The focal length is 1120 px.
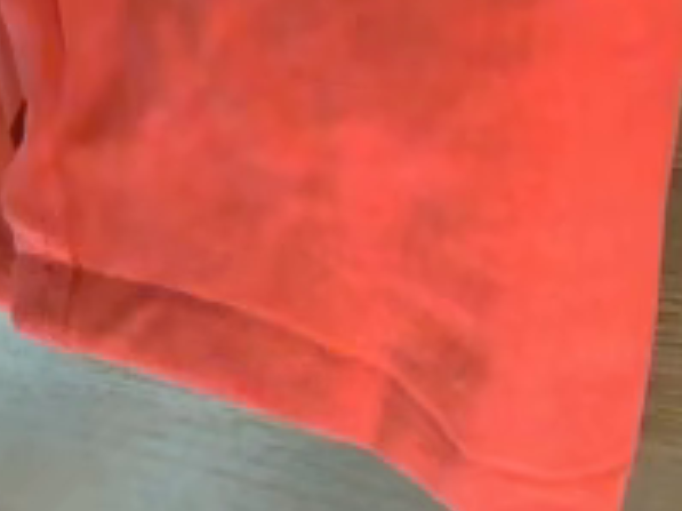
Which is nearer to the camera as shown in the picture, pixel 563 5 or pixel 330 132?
pixel 563 5

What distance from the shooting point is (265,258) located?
22.1 cm

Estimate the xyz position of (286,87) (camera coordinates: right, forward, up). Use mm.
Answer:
(-10, 194, 30)

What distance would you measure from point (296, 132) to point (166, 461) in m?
0.148

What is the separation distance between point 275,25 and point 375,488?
13.4 centimetres

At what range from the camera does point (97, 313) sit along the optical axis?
0.829ft

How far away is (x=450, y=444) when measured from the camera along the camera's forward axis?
0.724ft

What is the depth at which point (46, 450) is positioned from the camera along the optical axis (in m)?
0.344

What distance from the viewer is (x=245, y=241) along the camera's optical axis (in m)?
0.221

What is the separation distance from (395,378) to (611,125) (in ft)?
0.244

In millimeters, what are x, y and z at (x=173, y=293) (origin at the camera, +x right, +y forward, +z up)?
(-36, 241, -8)

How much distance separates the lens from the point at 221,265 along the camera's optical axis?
0.229 metres

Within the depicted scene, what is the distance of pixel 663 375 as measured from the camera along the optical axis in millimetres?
223

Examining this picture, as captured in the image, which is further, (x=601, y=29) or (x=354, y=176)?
(x=354, y=176)

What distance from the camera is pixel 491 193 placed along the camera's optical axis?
182 millimetres

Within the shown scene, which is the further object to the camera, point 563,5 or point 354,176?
point 354,176

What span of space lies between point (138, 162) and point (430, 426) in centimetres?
7.8

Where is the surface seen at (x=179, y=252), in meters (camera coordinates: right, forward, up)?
(-0.033, 0.232, 0.001)

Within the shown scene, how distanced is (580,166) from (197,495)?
182mm

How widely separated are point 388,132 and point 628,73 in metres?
0.042

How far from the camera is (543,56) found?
0.543 ft
